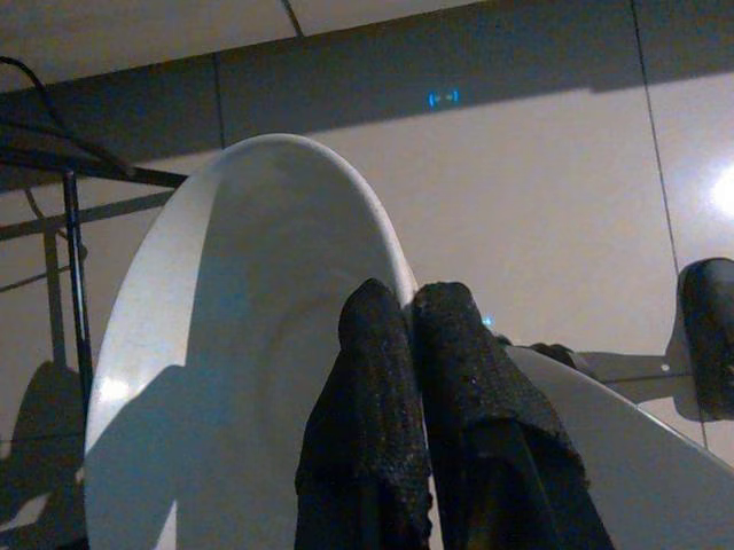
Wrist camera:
How far does the camera sit from pixel [133, 292] in cm? Just the number. 20.2
Verify: pixel [126, 296] has smaller depth from the camera than pixel [400, 339]. (Y/N) N
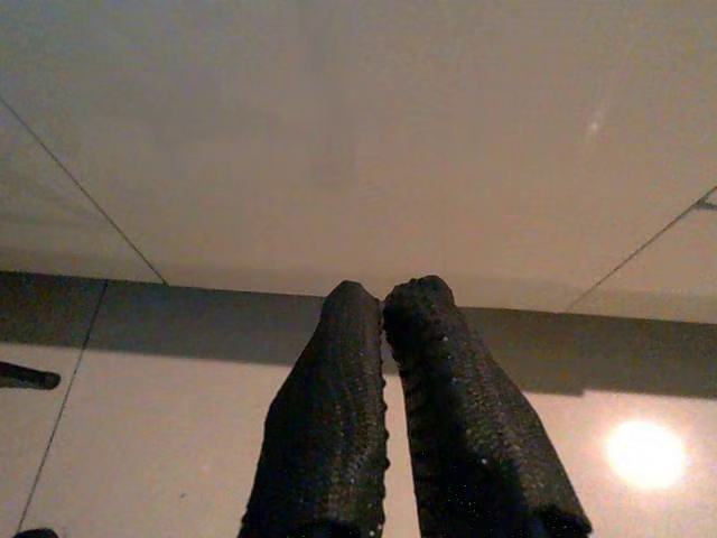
How far does the camera sit from pixel [455, 200] in cm? Just the number. 44.6
Verify: pixel [623, 290] has smaller depth from the camera than pixel [539, 142]. (Y/N) N
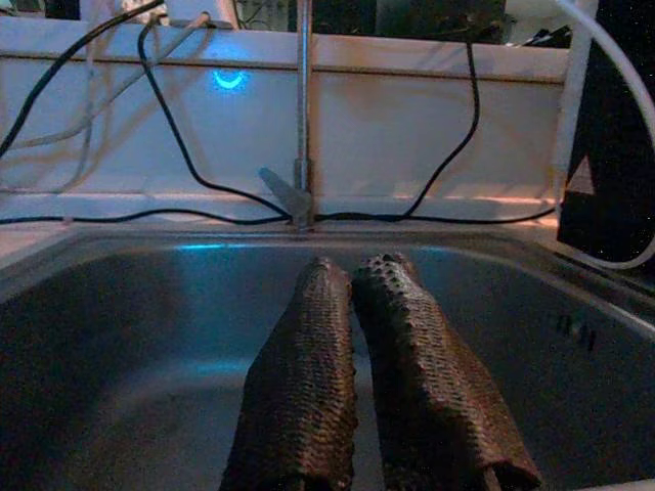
How far does the camera sit from pixel [471, 39] in cm? Just the number. 51.4
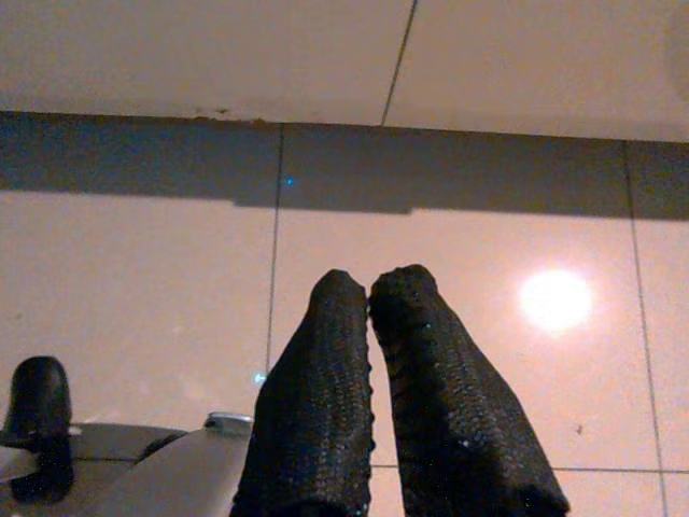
How far does the camera sit from pixel [409, 284] in cm? Just the number. 8.6
